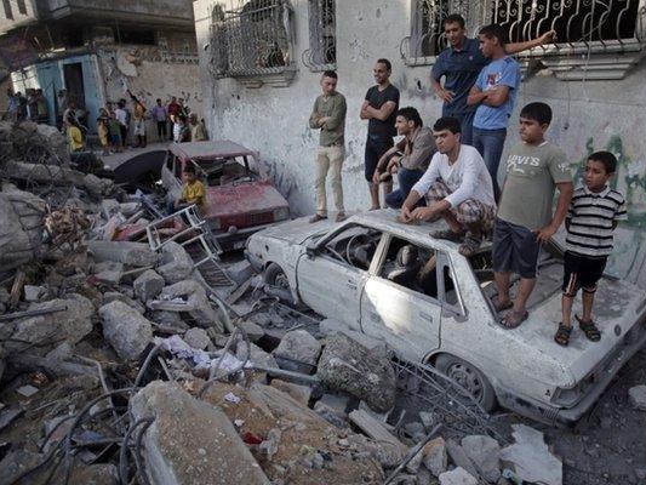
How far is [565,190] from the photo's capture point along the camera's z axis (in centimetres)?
328

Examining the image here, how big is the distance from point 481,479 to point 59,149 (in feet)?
33.3

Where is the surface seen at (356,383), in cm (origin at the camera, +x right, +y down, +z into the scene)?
(25, 105, 353)

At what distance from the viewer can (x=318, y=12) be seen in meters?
8.50

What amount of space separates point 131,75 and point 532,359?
20.0 meters

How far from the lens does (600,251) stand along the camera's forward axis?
3.43 metres

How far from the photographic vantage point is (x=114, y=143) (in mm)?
17883

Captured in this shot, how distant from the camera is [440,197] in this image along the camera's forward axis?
421cm

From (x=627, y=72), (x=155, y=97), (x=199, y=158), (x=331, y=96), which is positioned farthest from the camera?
(x=155, y=97)

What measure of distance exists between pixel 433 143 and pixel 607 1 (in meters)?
2.29

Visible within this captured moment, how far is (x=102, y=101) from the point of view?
19230mm

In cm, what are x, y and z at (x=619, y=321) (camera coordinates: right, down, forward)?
(231, 62, 363)

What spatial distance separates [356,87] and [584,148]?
13.0ft

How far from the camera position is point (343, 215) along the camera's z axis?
6303 millimetres

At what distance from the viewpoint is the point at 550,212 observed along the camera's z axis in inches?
135

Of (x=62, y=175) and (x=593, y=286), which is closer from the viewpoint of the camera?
(x=593, y=286)

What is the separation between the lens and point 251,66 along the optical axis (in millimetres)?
10258

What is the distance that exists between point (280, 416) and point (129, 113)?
17.7 metres

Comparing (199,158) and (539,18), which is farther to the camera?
(199,158)

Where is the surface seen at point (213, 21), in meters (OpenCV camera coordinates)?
(-2.56, -5.22, 11.33)

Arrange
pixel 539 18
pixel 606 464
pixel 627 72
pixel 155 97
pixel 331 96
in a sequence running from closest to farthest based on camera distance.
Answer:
pixel 606 464 < pixel 627 72 < pixel 539 18 < pixel 331 96 < pixel 155 97

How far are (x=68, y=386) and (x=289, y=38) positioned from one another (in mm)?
7575

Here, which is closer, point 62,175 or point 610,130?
point 610,130
